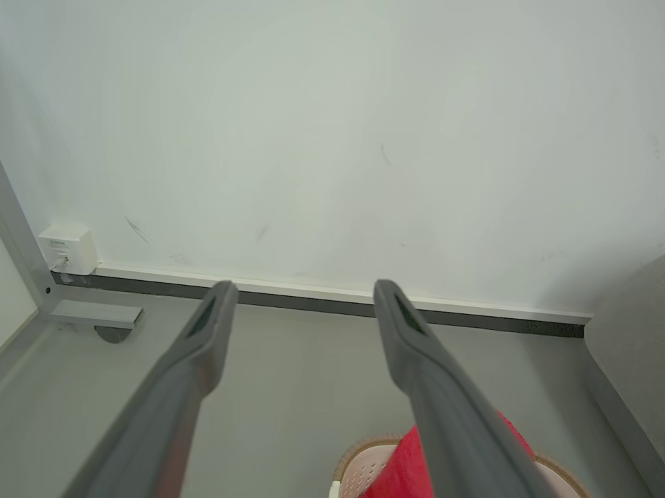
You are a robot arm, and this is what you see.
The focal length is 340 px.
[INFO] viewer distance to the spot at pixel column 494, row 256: 70cm
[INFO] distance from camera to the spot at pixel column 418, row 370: 8cm
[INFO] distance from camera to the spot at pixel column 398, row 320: 9cm
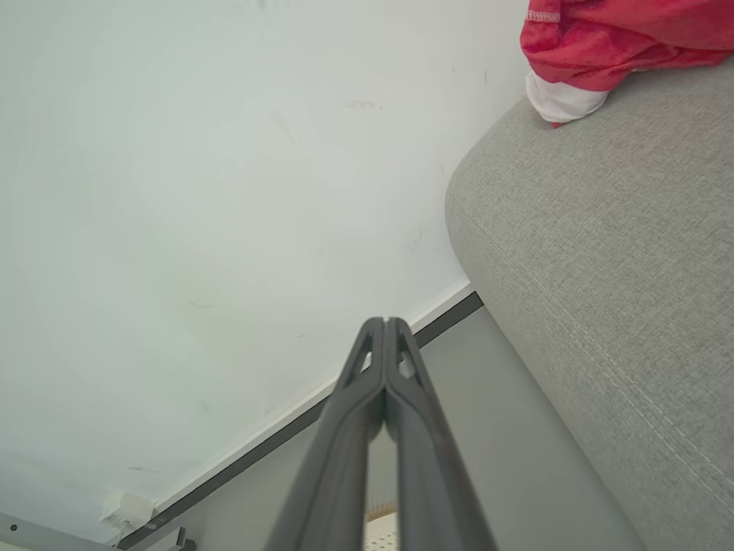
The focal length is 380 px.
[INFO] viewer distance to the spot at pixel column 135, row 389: 75cm
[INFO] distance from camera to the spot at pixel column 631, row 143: 24cm
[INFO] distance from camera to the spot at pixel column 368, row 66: 52cm
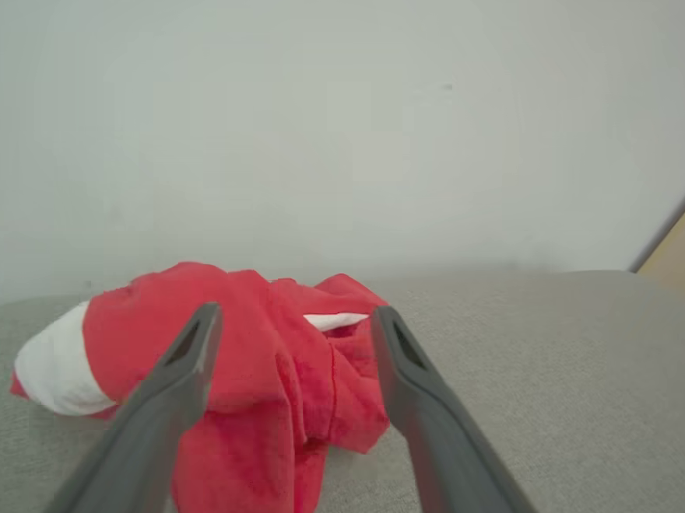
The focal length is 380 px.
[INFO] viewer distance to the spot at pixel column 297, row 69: 38cm
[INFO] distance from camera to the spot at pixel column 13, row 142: 30cm
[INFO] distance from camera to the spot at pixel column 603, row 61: 53cm
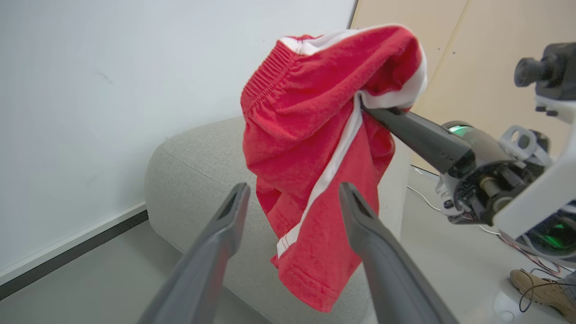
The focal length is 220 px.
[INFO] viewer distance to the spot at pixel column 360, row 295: 35cm
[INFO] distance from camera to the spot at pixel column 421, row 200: 121cm
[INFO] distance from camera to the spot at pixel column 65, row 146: 44cm
